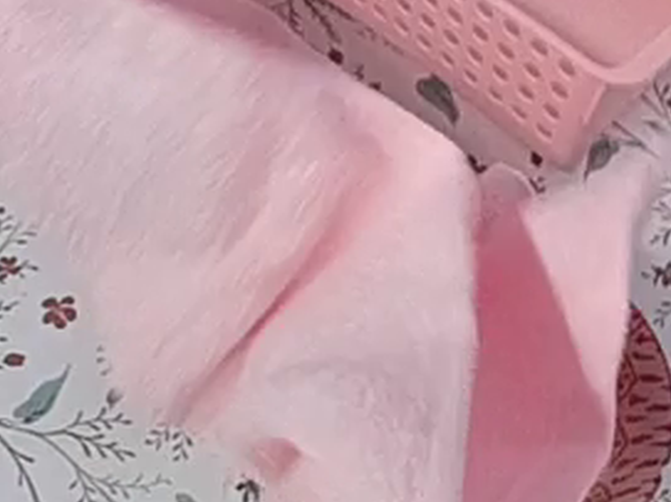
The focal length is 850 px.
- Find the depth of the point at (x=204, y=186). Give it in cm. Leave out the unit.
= 16.2
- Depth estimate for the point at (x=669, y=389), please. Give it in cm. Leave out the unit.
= 29.4
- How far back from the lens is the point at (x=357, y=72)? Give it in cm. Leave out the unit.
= 42.6
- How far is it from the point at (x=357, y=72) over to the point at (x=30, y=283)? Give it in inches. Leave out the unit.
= 7.5
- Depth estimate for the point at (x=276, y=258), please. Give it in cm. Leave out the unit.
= 16.1
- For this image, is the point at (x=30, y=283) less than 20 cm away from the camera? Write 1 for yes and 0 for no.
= 0
